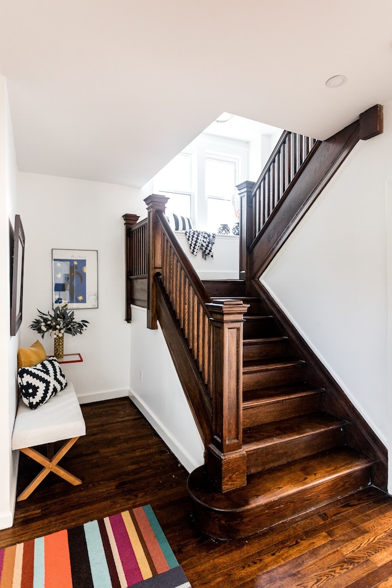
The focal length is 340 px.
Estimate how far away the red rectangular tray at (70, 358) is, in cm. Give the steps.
Edge pixels: (58, 361), (82, 358)
Real span: about 26.4 cm
Span in pixels = sqrt((82 - 58)^2 + (361 - 358)^2) = 24 px
Depth = focal length * real span / span in pixels = 340 * 26.4 / 24 = 374.0 cm
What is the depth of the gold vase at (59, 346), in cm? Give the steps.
Edge pixels: (59, 335), (58, 361)
Real span: about 26.9 cm
Span in pixels = sqrt((59 - 58)^2 + (361 - 335)^2) = 26 px
Depth = focal length * real span / span in pixels = 340 * 26.9 / 26 = 351.8 cm
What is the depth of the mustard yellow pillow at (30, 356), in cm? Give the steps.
Edge pixels: (17, 362), (45, 350)
Real span: about 26.1 cm
Span in pixels = sqrt((45 - 17)^2 + (362 - 350)^2) = 30 px
Depth = focal length * real span / span in pixels = 340 * 26.1 / 30 = 295.8 cm
